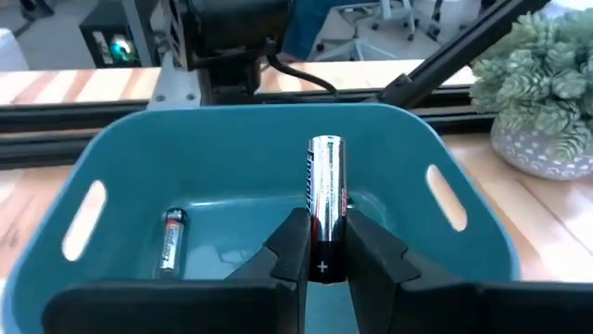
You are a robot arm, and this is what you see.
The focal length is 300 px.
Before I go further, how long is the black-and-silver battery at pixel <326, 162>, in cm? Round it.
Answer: About 5 centimeters.
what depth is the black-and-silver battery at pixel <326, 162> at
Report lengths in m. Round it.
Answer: About 0.10 meters.
